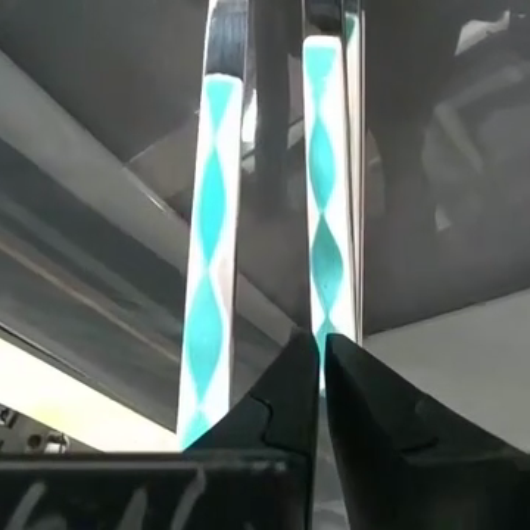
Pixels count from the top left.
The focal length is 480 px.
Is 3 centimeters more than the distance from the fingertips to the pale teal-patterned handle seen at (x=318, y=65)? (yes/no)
No.

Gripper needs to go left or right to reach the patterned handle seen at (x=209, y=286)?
Left.

